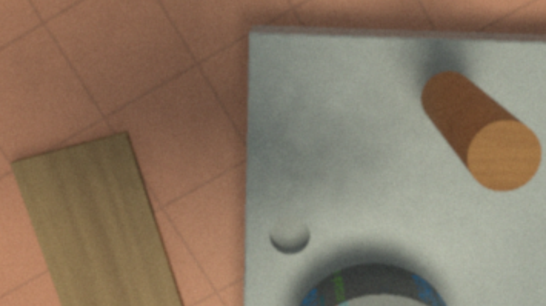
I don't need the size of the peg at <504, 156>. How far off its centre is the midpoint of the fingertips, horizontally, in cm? 6.8
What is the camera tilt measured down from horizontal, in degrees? 75
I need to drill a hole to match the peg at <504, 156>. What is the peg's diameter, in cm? 1.4
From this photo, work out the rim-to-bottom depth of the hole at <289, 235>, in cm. 0.5
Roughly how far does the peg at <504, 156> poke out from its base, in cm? 5.6
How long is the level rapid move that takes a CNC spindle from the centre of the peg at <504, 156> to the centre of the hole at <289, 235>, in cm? 5.4
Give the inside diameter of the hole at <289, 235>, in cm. 1.1
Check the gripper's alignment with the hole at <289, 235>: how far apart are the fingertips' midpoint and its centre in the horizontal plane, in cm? 1.5
